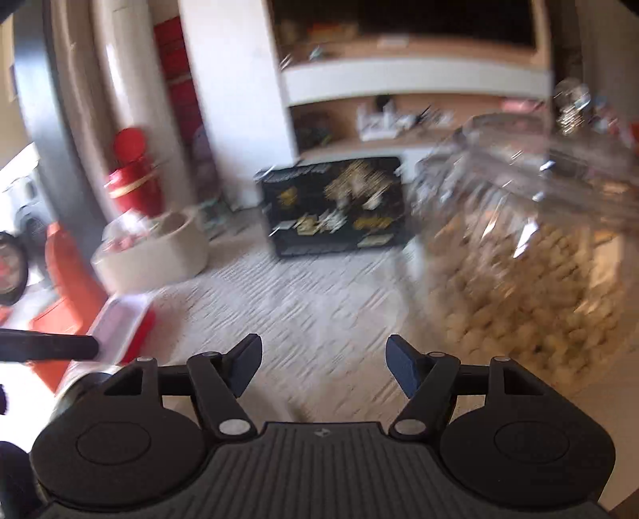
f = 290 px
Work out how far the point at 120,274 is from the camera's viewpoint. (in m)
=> The distance between the lens and the point at 120,274 is 0.491 metres.
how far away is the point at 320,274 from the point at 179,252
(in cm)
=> The distance from the point at 179,252 to the point at 320,274 is 25.8 centimetres.
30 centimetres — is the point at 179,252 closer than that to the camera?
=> no
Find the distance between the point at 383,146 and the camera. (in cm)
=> Measured from the camera, the point at 383,146 is 158.0 centimetres away.
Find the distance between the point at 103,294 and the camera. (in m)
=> The point at 103,294 has a depth from the camera of 0.730 metres.
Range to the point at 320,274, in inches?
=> The z-distance from the camera to the point at 320,274 is 19.2 inches.
